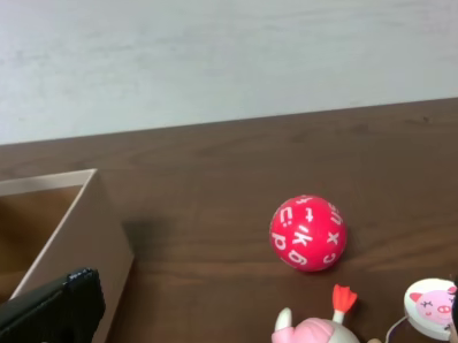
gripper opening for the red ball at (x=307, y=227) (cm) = 5.9
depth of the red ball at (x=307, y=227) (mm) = 284
